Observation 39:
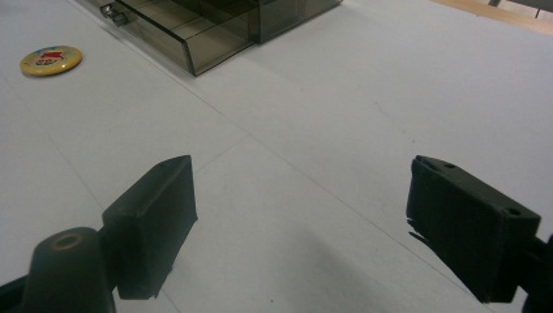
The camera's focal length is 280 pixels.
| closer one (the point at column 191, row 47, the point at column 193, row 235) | point at column 193, row 235 |
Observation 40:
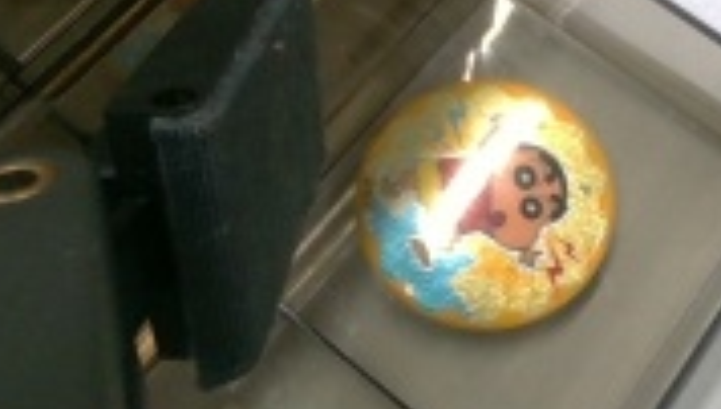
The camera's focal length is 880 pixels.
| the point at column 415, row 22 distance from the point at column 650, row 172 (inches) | 2 |
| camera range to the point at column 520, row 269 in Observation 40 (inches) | 6 |
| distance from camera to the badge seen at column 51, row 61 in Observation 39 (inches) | 9 |
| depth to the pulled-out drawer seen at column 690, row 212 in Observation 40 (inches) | 6 |
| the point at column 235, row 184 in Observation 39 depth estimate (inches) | 6 |
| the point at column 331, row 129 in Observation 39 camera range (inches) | 8 |
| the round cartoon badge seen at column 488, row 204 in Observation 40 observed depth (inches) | 6 |
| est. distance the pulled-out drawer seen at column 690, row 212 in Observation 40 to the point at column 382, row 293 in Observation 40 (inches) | 2 |
